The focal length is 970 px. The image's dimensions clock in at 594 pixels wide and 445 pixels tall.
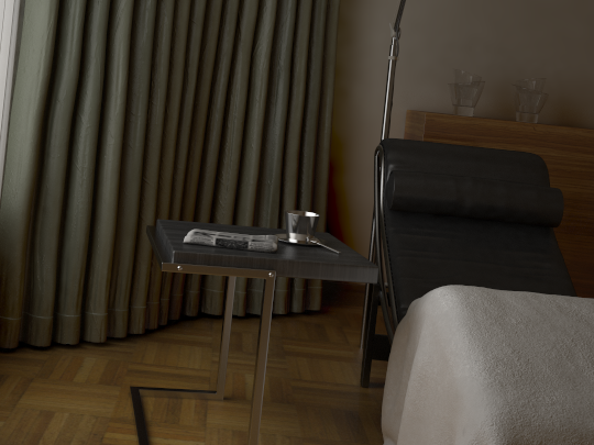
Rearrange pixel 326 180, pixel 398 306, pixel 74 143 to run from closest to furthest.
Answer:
pixel 398 306 < pixel 74 143 < pixel 326 180

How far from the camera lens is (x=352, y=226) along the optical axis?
174 inches

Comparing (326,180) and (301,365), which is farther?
(326,180)

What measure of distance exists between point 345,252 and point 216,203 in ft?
4.27

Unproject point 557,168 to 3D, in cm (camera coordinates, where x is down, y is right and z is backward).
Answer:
(-22, 104, -400)

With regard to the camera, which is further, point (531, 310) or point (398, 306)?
point (398, 306)

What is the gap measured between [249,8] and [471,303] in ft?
6.12

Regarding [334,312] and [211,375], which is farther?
[334,312]

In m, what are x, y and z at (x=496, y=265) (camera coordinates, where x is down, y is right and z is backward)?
(0.13, 0.62, -3.14)

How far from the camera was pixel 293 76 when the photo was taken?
3945 millimetres

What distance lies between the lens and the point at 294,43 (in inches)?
155

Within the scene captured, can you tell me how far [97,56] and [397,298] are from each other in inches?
48.5

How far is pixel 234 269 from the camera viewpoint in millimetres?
2370

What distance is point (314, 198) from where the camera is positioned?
4.14 metres

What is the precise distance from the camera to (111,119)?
323 cm

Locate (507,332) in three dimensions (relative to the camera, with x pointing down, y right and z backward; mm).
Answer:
(229, 447, -2170)

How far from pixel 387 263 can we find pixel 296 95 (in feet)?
3.52

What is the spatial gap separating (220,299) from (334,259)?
147cm

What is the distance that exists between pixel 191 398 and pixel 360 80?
1.90 metres

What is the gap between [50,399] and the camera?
110 inches

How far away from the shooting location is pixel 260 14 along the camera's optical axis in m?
3.79

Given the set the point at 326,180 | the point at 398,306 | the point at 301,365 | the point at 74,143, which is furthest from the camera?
the point at 326,180

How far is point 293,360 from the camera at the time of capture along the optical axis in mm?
3474
